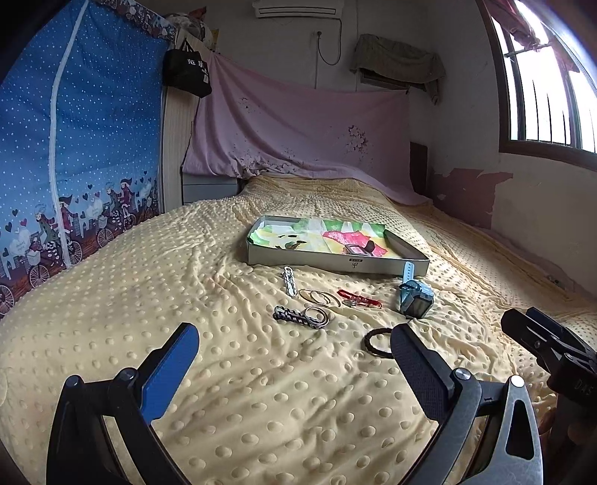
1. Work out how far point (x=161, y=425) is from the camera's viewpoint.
4.8 in.
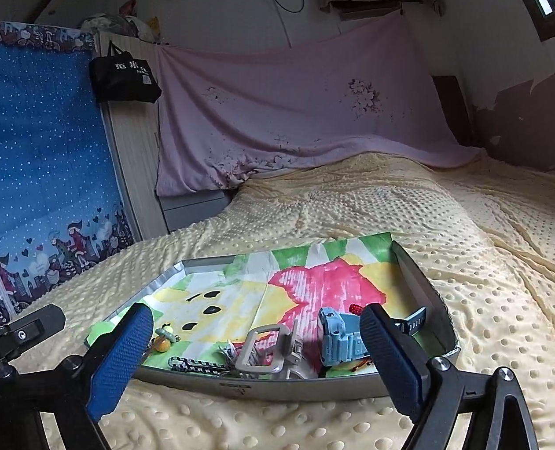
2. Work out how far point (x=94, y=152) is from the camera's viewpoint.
39.3 in.
